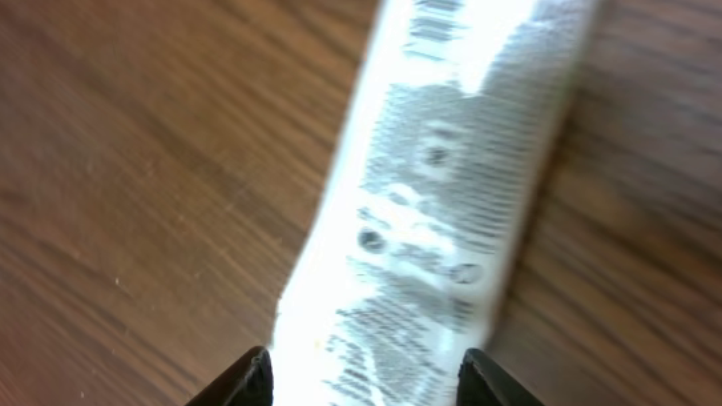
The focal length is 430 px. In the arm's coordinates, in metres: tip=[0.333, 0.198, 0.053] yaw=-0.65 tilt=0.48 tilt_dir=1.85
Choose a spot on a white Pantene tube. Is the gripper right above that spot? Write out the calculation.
White Pantene tube: at (388, 302)
Spot straight below the gripper: (406, 318)
Error right in the image ≈ -0.006 m
Error up in the image ≈ 0.004 m
Image right, in the arm's axes = (cos(yaw), sin(yaw)) = (cos(-0.65), sin(-0.65)) = (0.796, -0.605)
Image up, in the arm's axes = (-sin(yaw), cos(yaw)) = (0.605, 0.796)
Move = error right × image right + error up × image up = -0.006 × (0.796, -0.605) + 0.004 × (0.605, 0.796) = (-0.002, 0.007) m
New position = tip + move = (0.333, 0.198) + (-0.002, 0.007) = (0.331, 0.205) m
Length of the move = √((-0.002)² + 0.007²) = 0.007 m
Lined up (within 0.02 m)? 0.007 < 0.02, so yes
